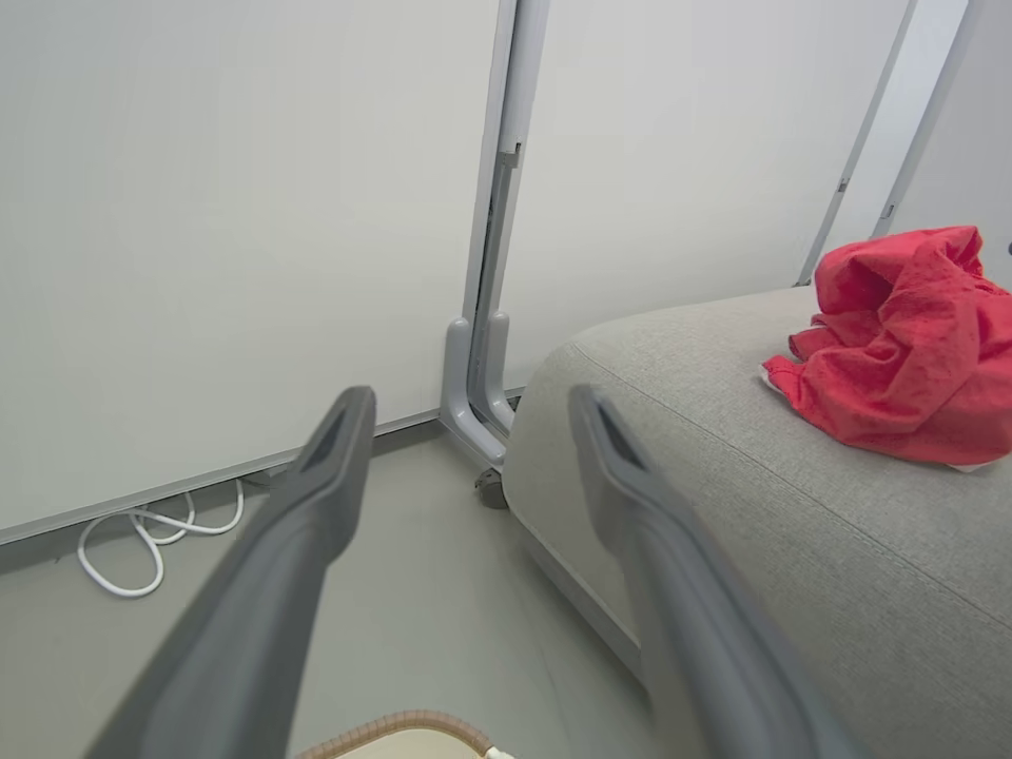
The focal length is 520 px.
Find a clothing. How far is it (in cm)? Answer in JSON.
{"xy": [920, 349], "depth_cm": 33.4}
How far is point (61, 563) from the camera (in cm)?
60.9
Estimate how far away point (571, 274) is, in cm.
91.4
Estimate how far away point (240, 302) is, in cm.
59.3
